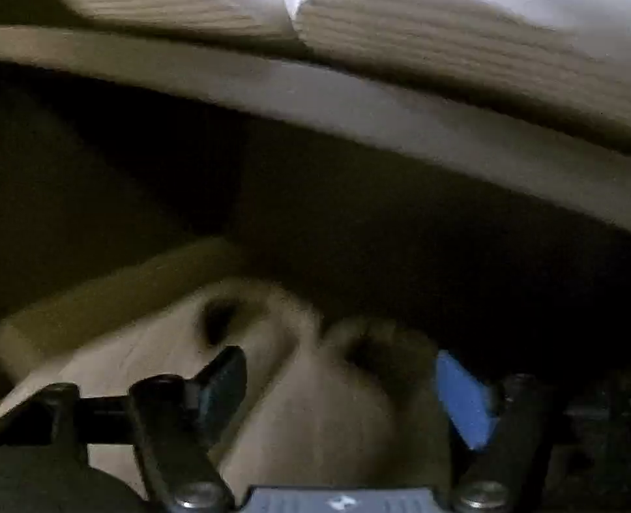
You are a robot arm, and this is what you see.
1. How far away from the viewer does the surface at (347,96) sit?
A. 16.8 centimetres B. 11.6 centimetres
B
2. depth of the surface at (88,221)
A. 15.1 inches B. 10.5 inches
A
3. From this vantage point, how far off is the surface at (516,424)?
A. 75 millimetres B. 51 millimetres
A
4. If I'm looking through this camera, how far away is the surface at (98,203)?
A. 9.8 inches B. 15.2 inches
B
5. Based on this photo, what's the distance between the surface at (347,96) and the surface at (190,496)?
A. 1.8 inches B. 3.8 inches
B
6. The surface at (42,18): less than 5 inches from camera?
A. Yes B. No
B
